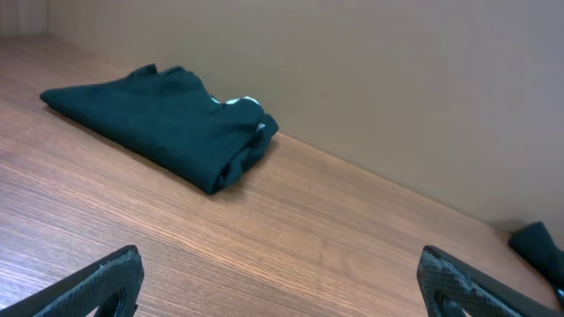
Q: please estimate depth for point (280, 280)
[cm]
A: Looks like 30.4 cm.
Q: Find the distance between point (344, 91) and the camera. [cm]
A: About 56.8 cm from the camera.
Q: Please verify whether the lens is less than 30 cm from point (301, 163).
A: nope
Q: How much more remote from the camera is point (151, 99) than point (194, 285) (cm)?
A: It's 19.3 cm farther away.
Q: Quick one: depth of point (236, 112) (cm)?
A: The depth is 45.5 cm.
